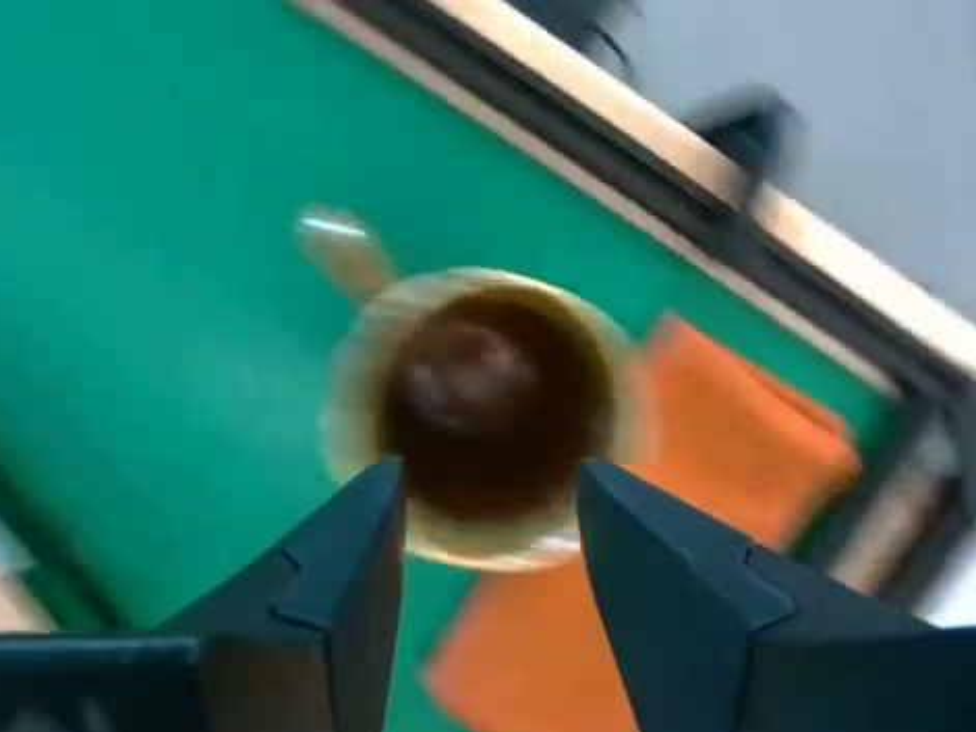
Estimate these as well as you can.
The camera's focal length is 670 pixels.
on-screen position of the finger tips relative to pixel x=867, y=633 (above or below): above
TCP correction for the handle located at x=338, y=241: left 64 mm / up 1 mm
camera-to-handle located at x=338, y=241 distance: 331 mm
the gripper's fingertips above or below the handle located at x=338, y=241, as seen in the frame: below
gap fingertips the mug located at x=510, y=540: 147 mm
